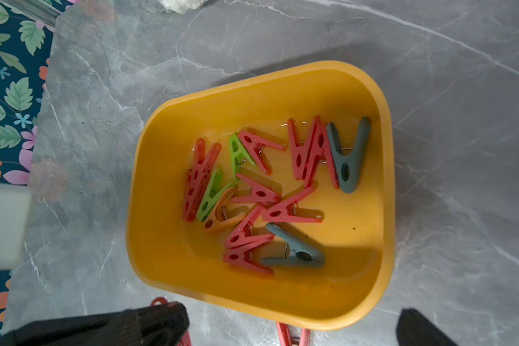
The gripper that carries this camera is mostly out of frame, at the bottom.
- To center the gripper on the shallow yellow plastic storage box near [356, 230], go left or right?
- Should be right.
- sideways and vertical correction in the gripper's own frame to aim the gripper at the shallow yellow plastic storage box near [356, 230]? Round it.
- Shift 8 cm right and 5 cm down.
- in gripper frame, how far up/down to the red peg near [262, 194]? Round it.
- It's 4 cm down in the gripper's frame.
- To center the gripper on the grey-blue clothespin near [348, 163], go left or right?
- Should be right.
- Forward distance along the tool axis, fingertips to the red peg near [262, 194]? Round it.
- 16 cm from the fingertips.
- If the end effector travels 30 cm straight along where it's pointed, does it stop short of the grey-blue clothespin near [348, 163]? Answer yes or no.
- No
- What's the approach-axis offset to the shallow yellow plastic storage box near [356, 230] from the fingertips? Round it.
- 11 cm from the fingertips.
